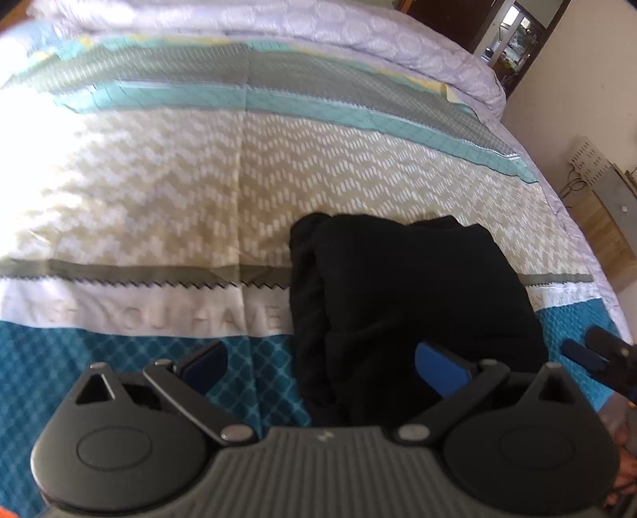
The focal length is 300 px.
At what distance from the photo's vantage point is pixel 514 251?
36.4cm

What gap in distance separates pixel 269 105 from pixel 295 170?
0.153 metres

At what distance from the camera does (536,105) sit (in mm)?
1356

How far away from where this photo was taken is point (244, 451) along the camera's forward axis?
0.052m

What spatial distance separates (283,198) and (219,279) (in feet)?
0.354

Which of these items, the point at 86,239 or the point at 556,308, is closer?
the point at 86,239

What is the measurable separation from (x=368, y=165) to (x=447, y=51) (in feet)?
2.787

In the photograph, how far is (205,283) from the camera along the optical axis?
0.199 m

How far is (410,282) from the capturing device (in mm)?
167

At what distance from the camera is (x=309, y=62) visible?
53.7 centimetres

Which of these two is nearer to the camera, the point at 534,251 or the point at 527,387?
the point at 527,387

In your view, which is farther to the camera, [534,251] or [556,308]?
[534,251]

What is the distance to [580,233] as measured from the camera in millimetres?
542

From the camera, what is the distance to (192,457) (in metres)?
0.048

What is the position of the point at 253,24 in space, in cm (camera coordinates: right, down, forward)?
(-18.5, -66.2, 63.9)

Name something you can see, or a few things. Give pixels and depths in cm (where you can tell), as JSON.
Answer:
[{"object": "black pants", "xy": [406, 303], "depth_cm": 15.9}, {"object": "patterned bedspread", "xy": [165, 190], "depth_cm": 24.0}, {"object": "wooden cabinet", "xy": [607, 223]}]

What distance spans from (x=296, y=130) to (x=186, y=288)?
0.842 feet

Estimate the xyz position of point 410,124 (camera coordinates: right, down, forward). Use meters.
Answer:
(0.165, -0.246, 0.490)
